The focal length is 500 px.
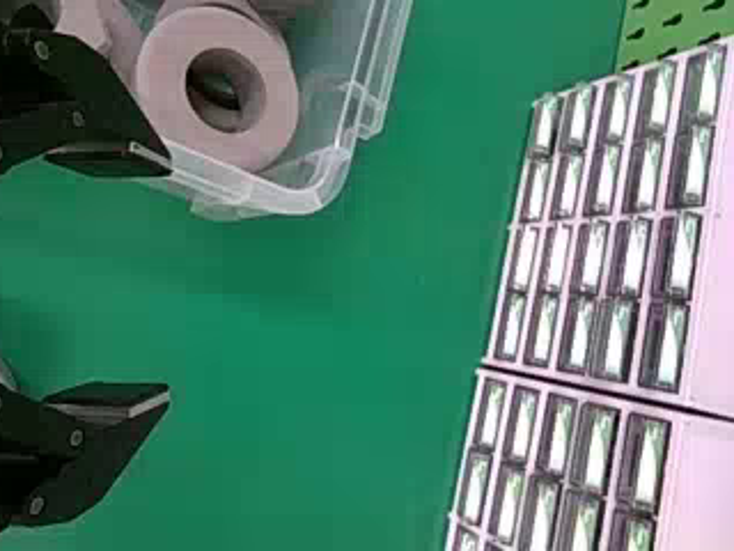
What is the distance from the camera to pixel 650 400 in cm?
41.1

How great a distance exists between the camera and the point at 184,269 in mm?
391

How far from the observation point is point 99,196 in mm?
359

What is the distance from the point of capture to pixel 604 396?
434 millimetres

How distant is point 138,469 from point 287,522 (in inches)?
5.58

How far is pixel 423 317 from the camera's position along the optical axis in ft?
1.71

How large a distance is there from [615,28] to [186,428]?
762 mm

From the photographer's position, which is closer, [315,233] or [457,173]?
[315,233]

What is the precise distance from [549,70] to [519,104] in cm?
7.8

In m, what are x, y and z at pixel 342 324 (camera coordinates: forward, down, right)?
(0.469, 0.047, -0.022)

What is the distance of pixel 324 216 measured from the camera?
45.8 cm

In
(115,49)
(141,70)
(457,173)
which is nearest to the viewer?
(141,70)

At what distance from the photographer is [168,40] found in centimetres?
28.1

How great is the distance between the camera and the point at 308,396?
0.45 meters

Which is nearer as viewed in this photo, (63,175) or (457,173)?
(63,175)

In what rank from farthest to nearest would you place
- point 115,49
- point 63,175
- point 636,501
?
point 636,501 → point 63,175 → point 115,49

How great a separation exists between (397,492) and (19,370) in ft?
1.16

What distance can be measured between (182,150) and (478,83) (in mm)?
412

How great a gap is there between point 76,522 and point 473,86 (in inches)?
21.60

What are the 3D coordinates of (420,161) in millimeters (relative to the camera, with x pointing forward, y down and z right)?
(519, -119, 57)

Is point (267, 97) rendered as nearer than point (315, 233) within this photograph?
Yes

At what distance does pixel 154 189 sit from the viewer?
378 millimetres

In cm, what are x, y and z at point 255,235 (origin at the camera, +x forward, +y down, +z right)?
(42.3, -3.4, -9.4)
